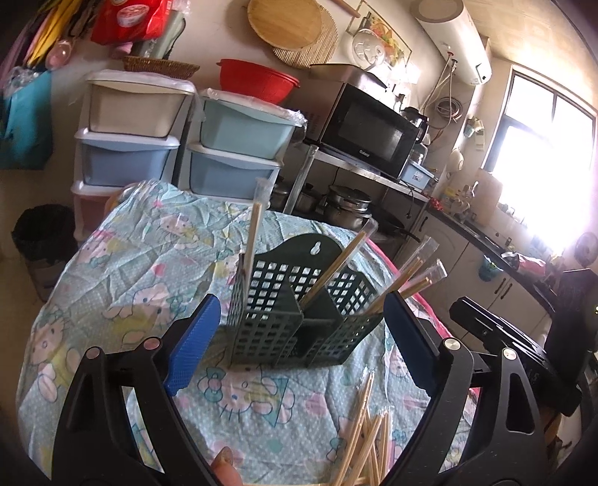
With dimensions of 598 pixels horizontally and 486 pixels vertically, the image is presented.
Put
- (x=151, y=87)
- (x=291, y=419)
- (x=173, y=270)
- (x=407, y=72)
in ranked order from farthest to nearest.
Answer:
(x=407, y=72)
(x=151, y=87)
(x=173, y=270)
(x=291, y=419)

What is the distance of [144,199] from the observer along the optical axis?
441mm

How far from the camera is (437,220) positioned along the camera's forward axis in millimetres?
1437

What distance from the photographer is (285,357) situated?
0.851 feet

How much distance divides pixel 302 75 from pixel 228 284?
100.5cm

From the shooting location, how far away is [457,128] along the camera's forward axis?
1.421 m

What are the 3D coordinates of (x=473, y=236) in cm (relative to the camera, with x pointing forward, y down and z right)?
(123.0, -1.6, 118.2)

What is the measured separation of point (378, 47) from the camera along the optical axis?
2.878 feet

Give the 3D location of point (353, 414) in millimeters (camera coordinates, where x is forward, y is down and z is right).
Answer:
(226, 225, 70)

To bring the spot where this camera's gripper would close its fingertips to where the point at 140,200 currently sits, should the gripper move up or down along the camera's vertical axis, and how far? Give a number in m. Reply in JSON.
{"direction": "up", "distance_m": 0.121}

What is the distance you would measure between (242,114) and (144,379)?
0.655 metres

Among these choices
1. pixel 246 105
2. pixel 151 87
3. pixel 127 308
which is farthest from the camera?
pixel 246 105

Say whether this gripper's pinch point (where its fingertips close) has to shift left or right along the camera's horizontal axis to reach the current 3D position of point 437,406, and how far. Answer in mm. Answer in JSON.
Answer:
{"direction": "right", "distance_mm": 38}

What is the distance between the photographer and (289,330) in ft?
0.749

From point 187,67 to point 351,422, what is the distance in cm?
85.5

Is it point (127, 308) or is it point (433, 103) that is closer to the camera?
point (127, 308)

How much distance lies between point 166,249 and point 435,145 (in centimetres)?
201.1

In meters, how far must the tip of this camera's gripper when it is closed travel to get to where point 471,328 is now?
0.141

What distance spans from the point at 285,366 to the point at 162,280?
218mm

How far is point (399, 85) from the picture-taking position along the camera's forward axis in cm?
121.4

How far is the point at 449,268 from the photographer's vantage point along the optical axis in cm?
136.2

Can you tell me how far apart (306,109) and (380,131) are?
306mm

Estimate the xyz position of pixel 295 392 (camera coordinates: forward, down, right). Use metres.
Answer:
(0.236, 0.188, -0.003)

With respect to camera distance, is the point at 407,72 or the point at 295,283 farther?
the point at 407,72

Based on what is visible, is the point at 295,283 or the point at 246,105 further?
the point at 246,105

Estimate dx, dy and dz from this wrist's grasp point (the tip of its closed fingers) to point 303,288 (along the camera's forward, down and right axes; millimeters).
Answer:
(164, 29, 7)

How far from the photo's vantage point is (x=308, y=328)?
0.241m
